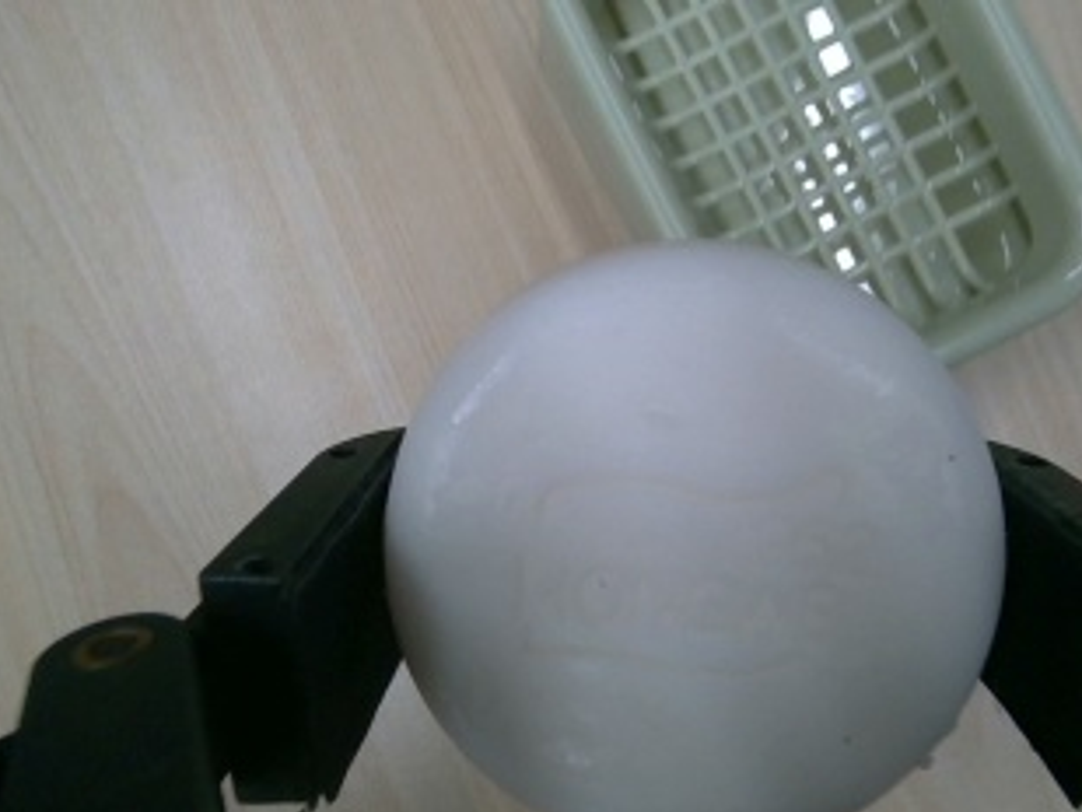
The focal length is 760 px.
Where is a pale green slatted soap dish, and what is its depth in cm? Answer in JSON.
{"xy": [842, 131], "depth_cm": 17.2}
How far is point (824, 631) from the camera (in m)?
0.066
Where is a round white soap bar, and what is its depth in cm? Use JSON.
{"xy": [695, 505], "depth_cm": 6.5}
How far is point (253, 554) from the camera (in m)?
0.067
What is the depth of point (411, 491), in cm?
7.2
